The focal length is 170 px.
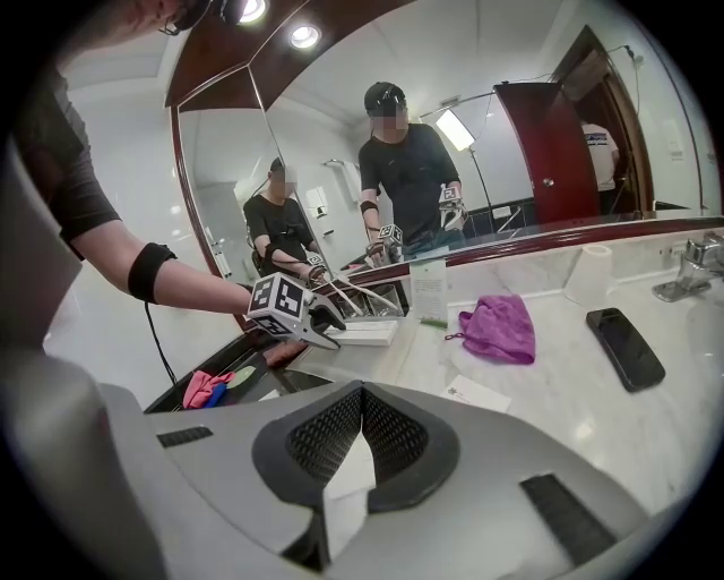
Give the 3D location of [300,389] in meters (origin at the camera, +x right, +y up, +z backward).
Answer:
(-0.139, -0.211, -0.331)

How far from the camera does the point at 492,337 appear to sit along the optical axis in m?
0.23

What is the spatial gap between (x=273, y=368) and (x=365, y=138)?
6.863 feet

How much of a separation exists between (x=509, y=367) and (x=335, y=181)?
4.630 feet

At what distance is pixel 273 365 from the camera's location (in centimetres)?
44.5

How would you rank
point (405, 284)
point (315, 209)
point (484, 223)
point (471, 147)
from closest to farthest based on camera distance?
point (405, 284) < point (315, 209) < point (471, 147) < point (484, 223)

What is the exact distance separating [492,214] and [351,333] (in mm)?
2383

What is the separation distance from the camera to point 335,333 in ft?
1.28

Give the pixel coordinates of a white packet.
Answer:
(345, 499)

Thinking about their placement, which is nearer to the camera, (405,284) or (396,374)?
(396,374)

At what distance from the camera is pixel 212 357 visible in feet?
1.46

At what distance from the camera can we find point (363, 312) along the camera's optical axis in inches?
19.80

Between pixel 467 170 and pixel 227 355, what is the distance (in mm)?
2523

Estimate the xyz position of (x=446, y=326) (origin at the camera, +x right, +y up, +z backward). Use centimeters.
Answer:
(17.5, -7.2, -33.7)

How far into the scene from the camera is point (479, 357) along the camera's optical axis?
0.24 metres

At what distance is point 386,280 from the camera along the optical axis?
46.8 cm

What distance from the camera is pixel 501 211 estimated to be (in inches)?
65.97

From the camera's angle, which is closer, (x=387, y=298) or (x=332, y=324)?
(x=332, y=324)
